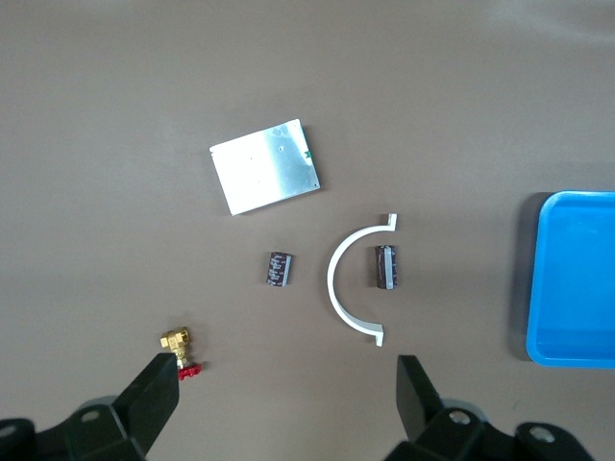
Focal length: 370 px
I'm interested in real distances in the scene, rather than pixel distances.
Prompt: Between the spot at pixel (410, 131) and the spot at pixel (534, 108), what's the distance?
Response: Around 18.5cm.

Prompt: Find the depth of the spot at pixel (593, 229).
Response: The camera is 55.8cm from the spot at pixel (593, 229).

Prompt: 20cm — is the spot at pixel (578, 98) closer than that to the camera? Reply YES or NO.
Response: NO

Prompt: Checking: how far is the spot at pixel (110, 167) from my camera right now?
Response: About 55.4cm.

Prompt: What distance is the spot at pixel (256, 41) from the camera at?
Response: It's about 53.4cm away.

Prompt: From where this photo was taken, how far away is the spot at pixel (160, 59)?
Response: The depth is 53.7cm.

